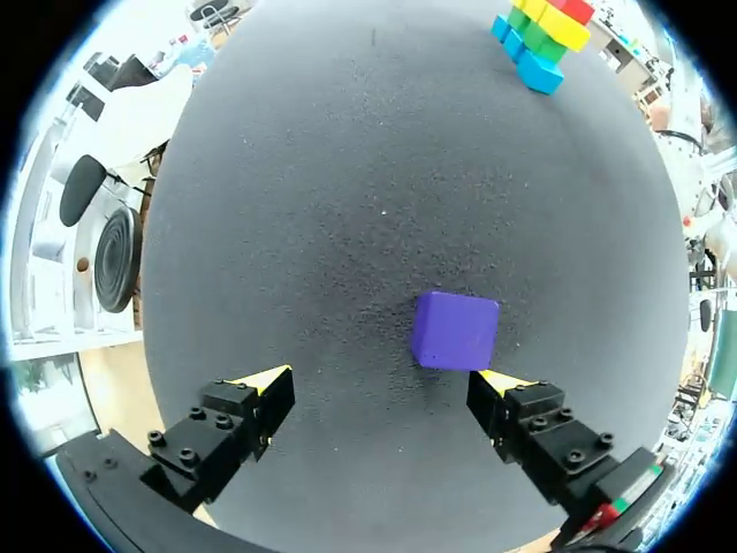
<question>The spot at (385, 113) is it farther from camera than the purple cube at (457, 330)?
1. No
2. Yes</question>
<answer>2</answer>
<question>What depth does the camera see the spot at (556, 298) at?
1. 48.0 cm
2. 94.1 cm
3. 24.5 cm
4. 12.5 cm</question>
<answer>4</answer>
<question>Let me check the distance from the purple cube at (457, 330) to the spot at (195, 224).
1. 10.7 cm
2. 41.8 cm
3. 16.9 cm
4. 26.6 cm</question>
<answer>3</answer>
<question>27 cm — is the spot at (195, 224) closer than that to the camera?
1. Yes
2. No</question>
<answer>1</answer>
